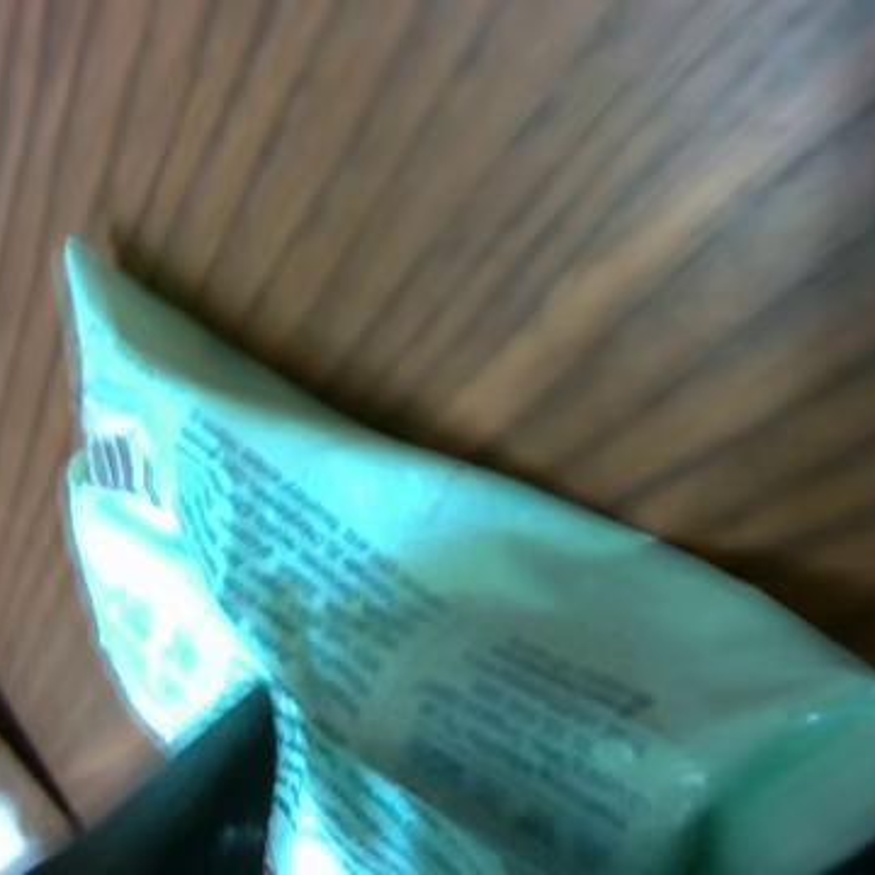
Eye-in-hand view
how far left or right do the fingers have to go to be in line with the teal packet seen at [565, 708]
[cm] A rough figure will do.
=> Right by 1 cm.
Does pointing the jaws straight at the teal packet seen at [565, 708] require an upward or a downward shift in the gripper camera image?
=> Up.
